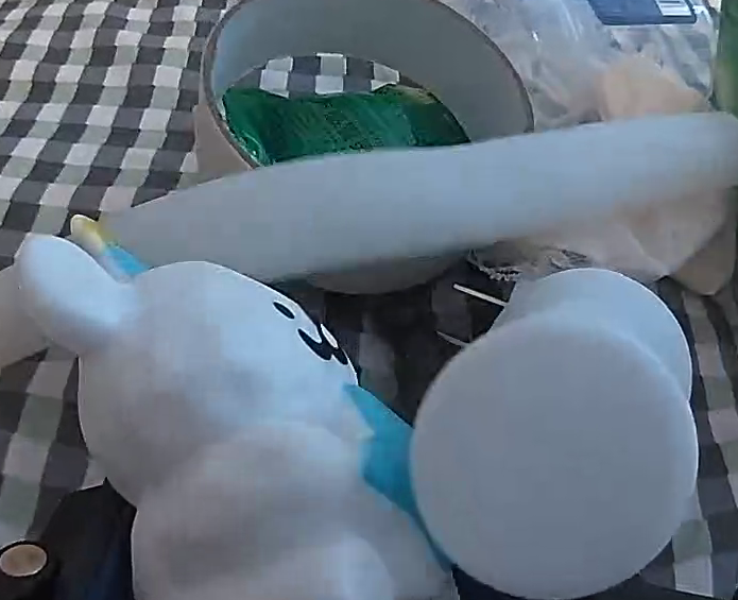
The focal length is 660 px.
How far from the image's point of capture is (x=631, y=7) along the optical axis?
175mm

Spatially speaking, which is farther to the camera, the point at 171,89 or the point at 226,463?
the point at 171,89

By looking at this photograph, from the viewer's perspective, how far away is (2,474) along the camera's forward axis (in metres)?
0.122

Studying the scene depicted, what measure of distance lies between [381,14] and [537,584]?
0.151 meters

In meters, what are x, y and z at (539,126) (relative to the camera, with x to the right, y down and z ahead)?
(0.048, -0.047, 0.172)

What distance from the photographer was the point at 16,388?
0.440 ft

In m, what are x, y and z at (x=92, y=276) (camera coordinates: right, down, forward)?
(-0.037, -0.003, 0.083)

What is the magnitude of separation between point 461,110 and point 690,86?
2.80 inches

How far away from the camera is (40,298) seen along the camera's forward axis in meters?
0.079

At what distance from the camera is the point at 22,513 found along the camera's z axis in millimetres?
118

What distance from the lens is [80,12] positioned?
0.742 ft

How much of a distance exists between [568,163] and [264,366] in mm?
78

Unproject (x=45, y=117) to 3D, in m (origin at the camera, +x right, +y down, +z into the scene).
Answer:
(-0.106, -0.060, 0.192)

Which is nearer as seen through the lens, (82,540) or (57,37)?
(82,540)

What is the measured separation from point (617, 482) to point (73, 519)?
0.236 ft

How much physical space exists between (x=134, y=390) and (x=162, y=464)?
0.41 inches

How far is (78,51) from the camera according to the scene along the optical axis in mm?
212

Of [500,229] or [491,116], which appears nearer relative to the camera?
[500,229]

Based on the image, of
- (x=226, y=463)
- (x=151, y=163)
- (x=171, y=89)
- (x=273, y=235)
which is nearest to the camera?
(x=226, y=463)

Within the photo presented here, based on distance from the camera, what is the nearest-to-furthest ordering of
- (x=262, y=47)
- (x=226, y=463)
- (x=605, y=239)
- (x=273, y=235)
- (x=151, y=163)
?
1. (x=226, y=463)
2. (x=273, y=235)
3. (x=605, y=239)
4. (x=262, y=47)
5. (x=151, y=163)

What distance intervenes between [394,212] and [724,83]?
0.370ft

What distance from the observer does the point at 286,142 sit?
16.5 cm

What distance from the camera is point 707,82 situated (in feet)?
0.580
